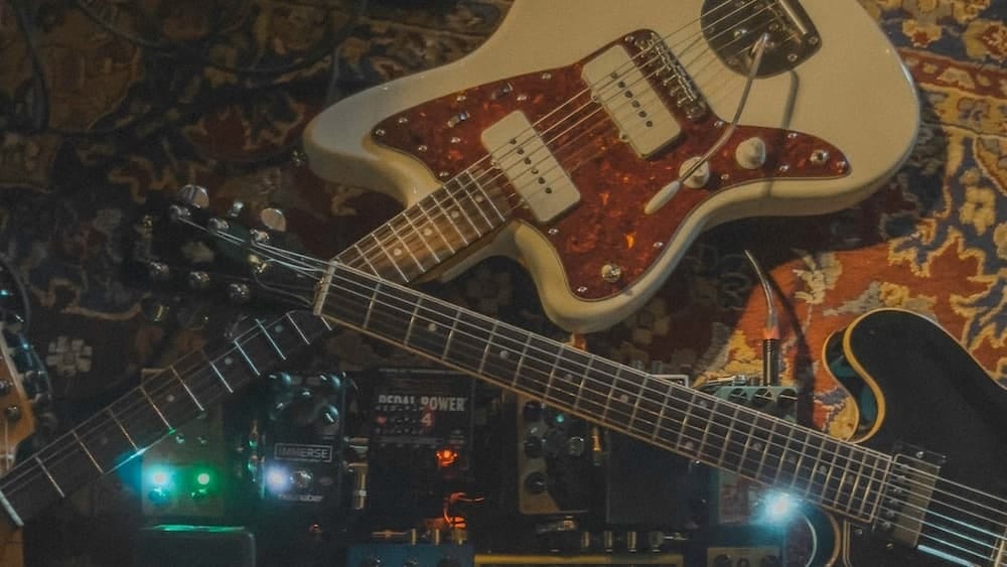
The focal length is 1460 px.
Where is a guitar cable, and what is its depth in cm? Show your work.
Position in the image: (767, 327)
Opposite edges: (747, 249), (774, 385)
Size in the image = √((774 − 747)² + (385 − 249)²) = 139 px
Actual size ≈ 11.5 cm
Depth = focal length × actual size / size in the image = 1460 × 11.5 / 139 = 120.8 cm
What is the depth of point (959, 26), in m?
1.322
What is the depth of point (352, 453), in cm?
118.1
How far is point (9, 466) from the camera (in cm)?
112.0
